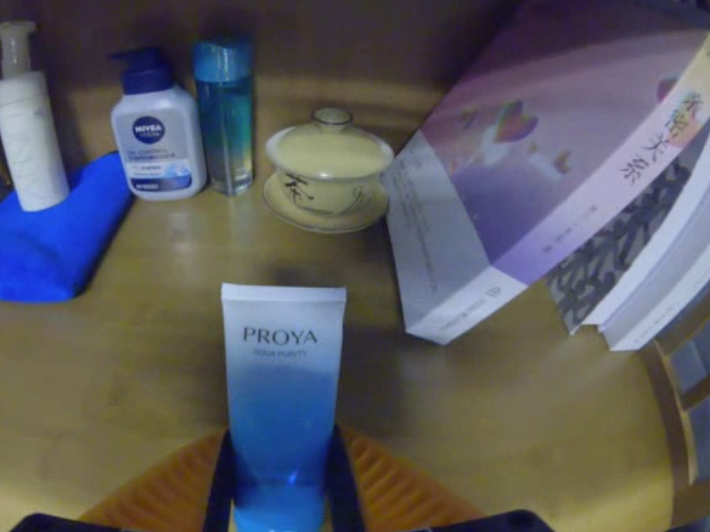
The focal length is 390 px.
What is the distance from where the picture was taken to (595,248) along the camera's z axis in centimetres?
21.3

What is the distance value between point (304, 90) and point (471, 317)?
0.681ft

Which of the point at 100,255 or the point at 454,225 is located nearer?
the point at 454,225

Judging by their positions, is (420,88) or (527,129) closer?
(527,129)

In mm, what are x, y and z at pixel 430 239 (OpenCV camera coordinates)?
(42, -16, 212)

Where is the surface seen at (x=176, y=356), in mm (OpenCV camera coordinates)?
(-90, 53, 180)

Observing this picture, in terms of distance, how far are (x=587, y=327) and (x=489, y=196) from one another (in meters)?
0.14

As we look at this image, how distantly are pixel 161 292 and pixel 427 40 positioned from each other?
0.27m

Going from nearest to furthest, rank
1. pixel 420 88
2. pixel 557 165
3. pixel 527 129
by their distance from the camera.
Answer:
pixel 557 165 < pixel 527 129 < pixel 420 88

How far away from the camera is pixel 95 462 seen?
4.97 inches

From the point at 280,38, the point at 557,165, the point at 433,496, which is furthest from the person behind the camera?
the point at 280,38

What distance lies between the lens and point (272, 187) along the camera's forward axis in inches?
10.28

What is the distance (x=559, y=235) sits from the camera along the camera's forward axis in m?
0.15

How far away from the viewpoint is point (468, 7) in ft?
0.68

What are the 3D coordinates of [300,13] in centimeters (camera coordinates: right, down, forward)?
(-2.6, -19.6, 20.9)

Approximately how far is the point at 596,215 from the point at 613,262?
0.08 m

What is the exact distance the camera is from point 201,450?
0.349ft

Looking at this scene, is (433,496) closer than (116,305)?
Yes

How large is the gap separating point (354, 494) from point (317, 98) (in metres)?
0.27

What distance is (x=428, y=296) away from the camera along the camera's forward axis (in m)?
0.20

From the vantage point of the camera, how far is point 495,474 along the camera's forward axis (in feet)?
0.50

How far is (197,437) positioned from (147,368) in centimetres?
5.0

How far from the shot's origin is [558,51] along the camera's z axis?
0.15 meters
